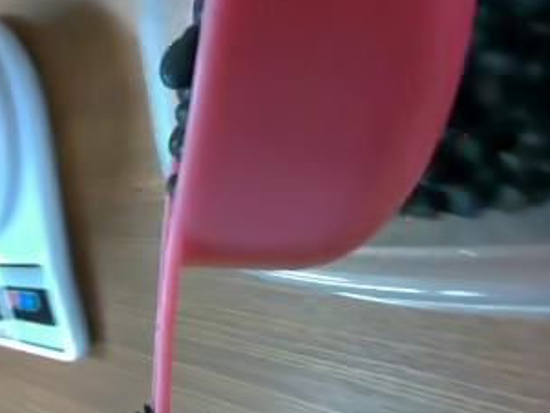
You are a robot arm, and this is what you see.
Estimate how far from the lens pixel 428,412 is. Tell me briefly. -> Roughly 21.3cm.
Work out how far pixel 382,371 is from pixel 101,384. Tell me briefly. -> About 19.4cm, straight-line.
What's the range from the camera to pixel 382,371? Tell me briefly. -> Depth: 22.2cm.
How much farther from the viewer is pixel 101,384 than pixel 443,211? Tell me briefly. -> Roughly 18.5cm.
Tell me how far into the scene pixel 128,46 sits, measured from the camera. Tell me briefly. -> The camera is 28.4cm from pixel 128,46.
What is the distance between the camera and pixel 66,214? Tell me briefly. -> 34.1cm, roughly.
